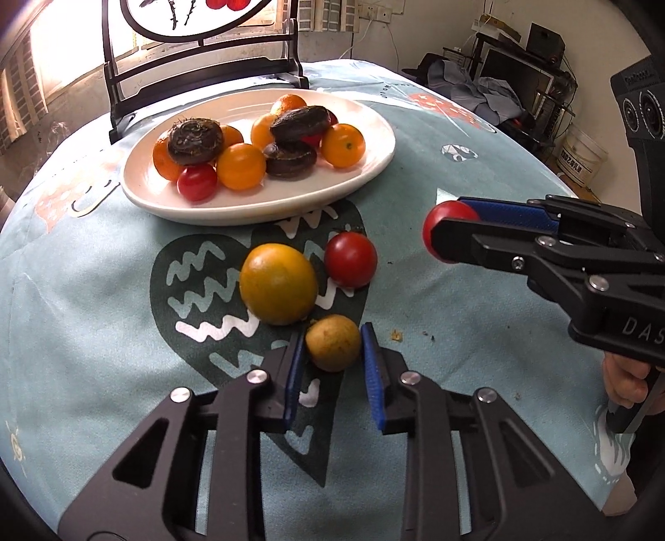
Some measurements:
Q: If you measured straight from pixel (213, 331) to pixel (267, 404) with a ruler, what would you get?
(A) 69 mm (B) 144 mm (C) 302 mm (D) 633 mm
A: A
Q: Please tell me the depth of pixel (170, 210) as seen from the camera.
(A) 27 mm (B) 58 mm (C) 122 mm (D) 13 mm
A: C
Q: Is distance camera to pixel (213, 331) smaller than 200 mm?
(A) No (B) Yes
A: B
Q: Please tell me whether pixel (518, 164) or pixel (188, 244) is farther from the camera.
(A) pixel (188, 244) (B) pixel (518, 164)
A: B
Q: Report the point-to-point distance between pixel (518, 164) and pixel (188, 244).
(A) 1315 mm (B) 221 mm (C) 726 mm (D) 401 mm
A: D
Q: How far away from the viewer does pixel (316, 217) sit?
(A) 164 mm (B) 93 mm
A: A
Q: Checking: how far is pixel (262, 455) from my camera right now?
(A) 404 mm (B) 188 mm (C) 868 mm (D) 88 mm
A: D
